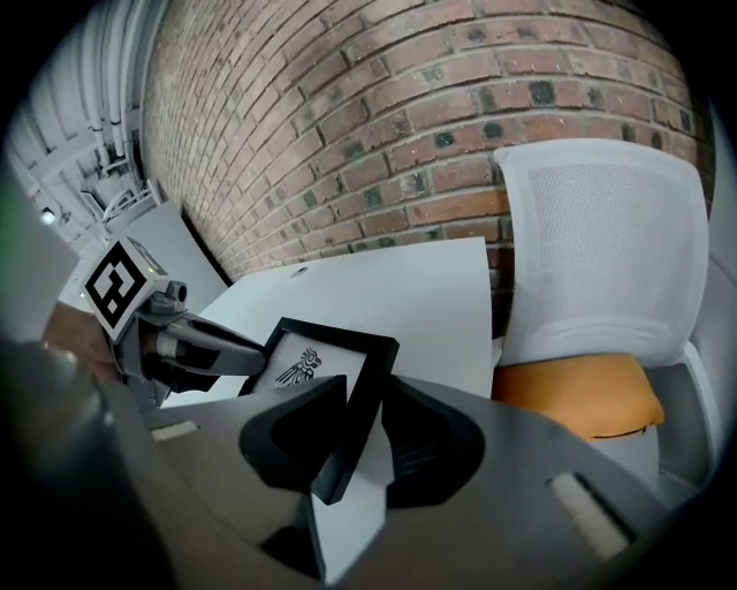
How far back from the lens is the surface at (524, 325) (meters)? Reply in plain English. -> It's about 0.231 m away.
Let me know the depth of the surface at (487, 240). Report lengths in meters. Reply in plain English. -> Looks like 0.304 m.
Which is farther from the spot the photo was taken from, the surface at (270, 144) or the surface at (377, 431)? Reply in plain English. -> The surface at (270, 144) is deeper.
Tell me if the surface at (371, 451) is beyond 0.21 m from the camera. -> no
How far apart, point to point, are the surface at (487, 240) and the surface at (270, 144) (meters)? Reply in plain English. -> roughly 0.589 m
depth of the surface at (514, 380)
Report lengths in meters. Reply in plain English. -> The depth is 0.241 m.
Camera-to-surface at (457, 312) range (meters)? Reply in plain English. -> Its depth is about 0.176 m.
